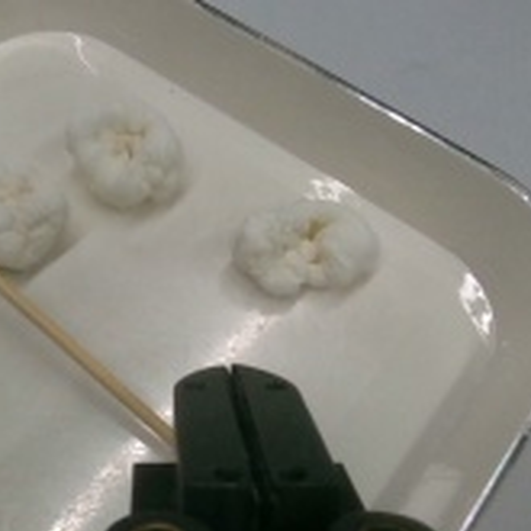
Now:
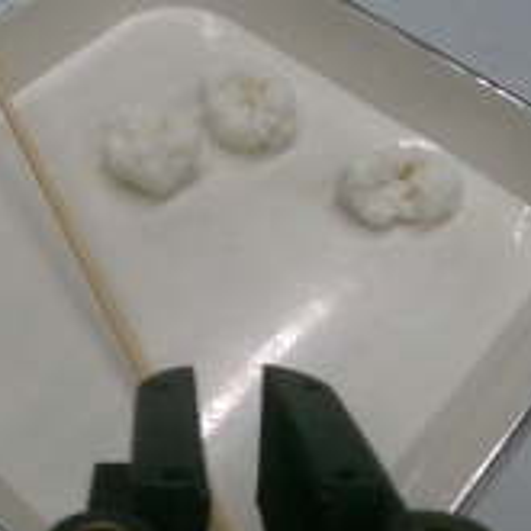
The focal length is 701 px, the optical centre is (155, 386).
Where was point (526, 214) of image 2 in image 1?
[455, 270]
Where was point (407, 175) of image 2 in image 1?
[314, 233]
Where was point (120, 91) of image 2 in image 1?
out of view
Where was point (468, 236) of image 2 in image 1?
[388, 301]
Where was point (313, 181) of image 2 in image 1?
[208, 242]
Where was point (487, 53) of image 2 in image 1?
[408, 72]
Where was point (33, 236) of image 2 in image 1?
out of view
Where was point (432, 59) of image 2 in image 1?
[339, 93]
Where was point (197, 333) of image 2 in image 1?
[69, 444]
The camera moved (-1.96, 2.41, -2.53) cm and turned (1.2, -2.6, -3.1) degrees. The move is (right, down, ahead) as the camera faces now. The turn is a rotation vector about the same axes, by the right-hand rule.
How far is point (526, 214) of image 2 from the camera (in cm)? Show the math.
In image 1: (455, 270)
Lens distortion: small
With the camera's turn undone = (455, 270) rotated by (-1.2, 2.6, 3.1) degrees = (498, 300)
Shift in y = 300 - 214 = 86 px
Pixels from centre = 300 - 386 = -86 px
Depth = (focal length * move down - pixels from centre * move ahead) / shift = (701 * 2.41 - (-86) * (-2.53)) / 86 = (1689.41 - 217.58) / 86 = 1471.83 / 86 = 17.1 cm
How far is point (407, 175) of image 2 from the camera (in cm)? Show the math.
In image 1: (314, 233)
Lens distortion: small
With the camera's turn undone = (314, 233) rotated by (-1.2, 2.6, 3.1) degrees = (355, 256)
Shift in y = 256 - 175 = 81 px
Pixels from centre = 256 - 386 = -130 px
Depth = (focal length * move down - pixels from centre * move ahead) / shift = (701 * 2.41 - (-130) * (-2.53)) / 81 = (1689.41 - 328.9) / 81 = 1360.51 / 81 = 16.8 cm
